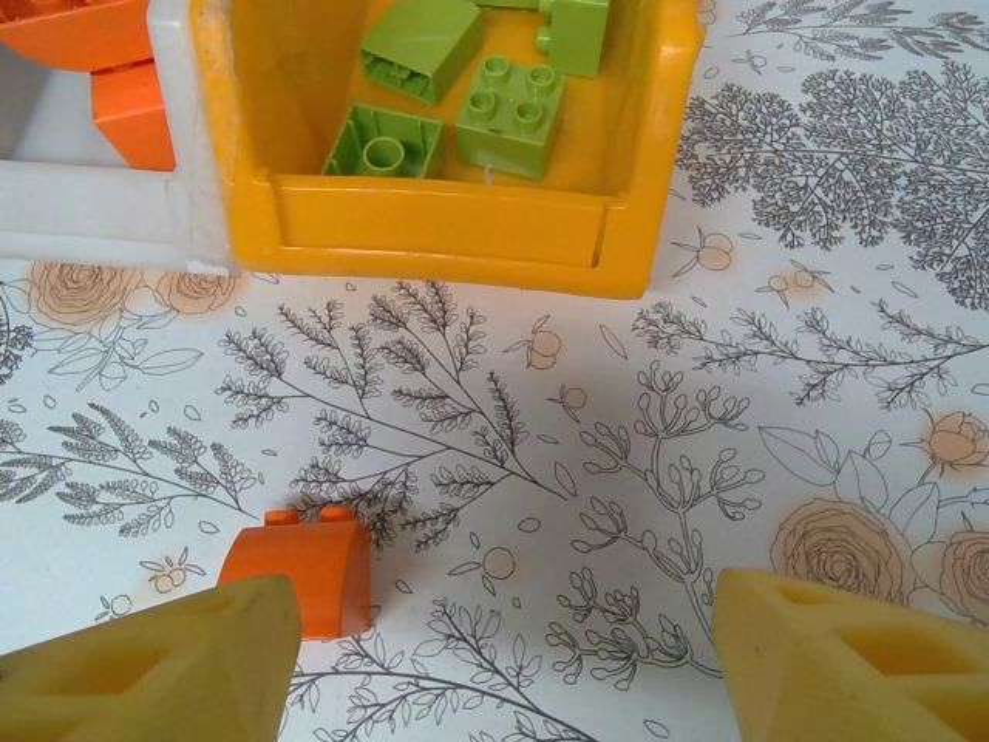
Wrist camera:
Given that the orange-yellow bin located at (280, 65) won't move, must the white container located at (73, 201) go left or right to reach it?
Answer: right
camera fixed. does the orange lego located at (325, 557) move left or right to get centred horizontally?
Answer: right
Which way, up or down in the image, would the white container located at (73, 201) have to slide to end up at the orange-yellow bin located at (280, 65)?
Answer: up
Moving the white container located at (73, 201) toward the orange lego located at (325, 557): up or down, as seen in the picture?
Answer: down
